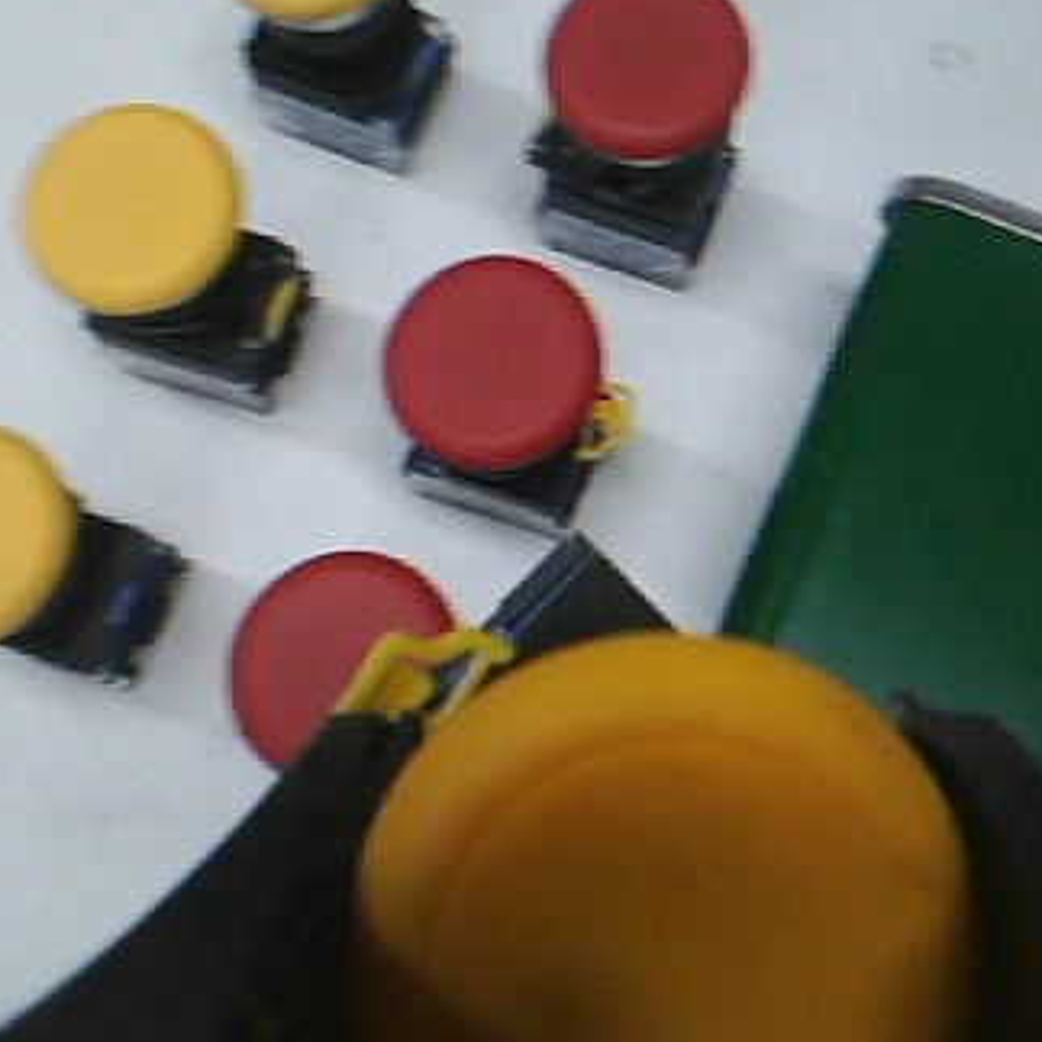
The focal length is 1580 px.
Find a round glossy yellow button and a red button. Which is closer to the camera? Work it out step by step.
Round glossy yellow button: at (669, 930), depth ≈ 9.3 cm
Red button: at (650, 53), depth ≈ 28.1 cm
Depths: 9.3 < 28.1
Closer: round glossy yellow button
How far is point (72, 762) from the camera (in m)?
0.322
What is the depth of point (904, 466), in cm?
27.0
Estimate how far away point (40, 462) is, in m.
0.262
